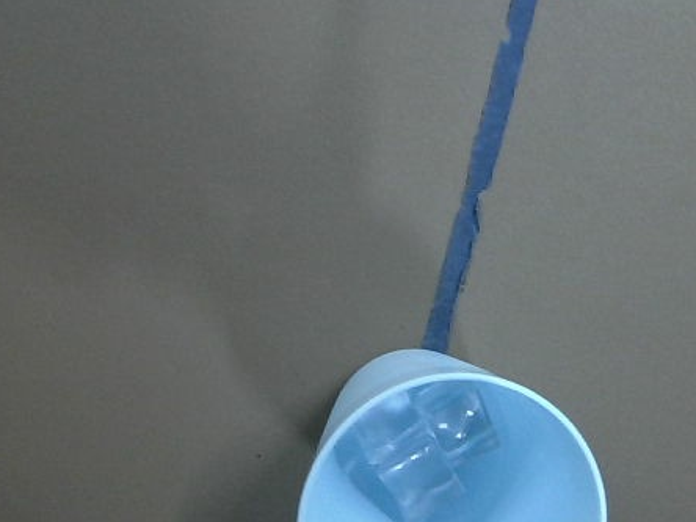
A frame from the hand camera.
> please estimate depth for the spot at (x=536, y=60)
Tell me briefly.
Maybe 25.6 centimeters.
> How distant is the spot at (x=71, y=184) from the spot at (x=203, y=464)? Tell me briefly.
Close to 10.7 centimeters.
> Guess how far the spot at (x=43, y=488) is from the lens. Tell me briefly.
Around 25.9 centimeters.
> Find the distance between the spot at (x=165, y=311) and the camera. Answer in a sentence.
That's 25.7 centimeters.
